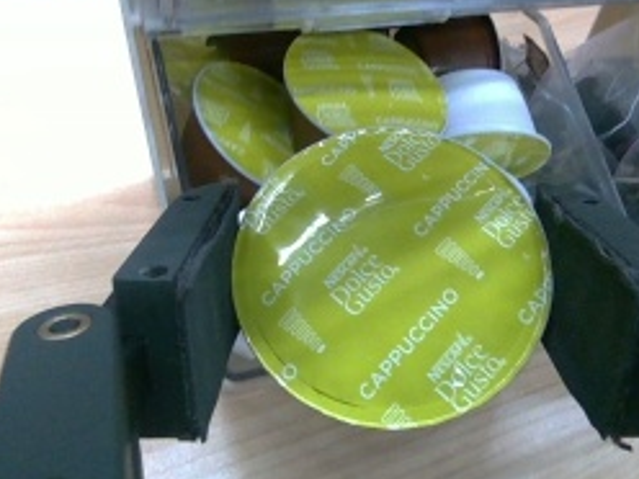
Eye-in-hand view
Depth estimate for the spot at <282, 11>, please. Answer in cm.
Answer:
I'd say 15 centimetres.
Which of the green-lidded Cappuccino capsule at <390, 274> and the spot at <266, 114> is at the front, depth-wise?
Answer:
The green-lidded Cappuccino capsule at <390, 274> is the nearer one.
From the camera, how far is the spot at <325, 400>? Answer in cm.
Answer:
Its depth is about 8 centimetres.
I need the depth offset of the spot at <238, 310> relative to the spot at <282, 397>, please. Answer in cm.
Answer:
-12 centimetres, approximately.
